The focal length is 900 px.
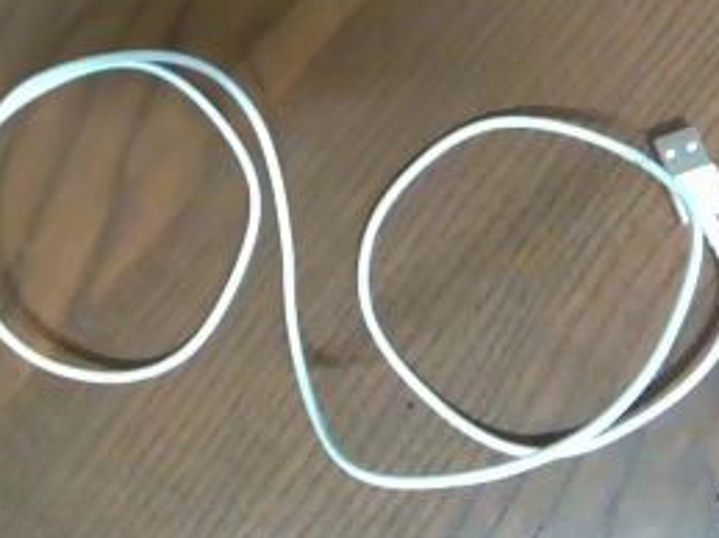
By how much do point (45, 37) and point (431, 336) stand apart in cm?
15.8

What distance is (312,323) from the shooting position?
27.4 cm

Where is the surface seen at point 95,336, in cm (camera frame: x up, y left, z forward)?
(-2.1, 8.3, 27.7)

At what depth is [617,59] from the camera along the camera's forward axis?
0.898ft

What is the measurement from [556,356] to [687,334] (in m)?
0.036

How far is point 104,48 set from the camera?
0.283 m

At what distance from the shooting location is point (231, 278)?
276 millimetres

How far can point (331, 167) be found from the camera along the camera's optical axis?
27.7 centimetres

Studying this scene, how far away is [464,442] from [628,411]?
0.046 metres

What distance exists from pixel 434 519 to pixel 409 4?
0.507 feet

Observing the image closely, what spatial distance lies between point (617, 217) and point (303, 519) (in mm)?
127

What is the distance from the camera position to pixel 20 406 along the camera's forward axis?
277 millimetres

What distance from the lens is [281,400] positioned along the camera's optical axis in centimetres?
27.3

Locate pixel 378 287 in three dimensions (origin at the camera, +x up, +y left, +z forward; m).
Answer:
(-0.005, -0.005, 0.274)

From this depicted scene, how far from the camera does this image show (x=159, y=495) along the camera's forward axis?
273 mm

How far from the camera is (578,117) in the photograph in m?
0.273

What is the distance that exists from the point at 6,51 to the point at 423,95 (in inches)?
5.43

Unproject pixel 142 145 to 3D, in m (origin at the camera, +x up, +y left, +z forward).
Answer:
(0.039, 0.069, 0.280)
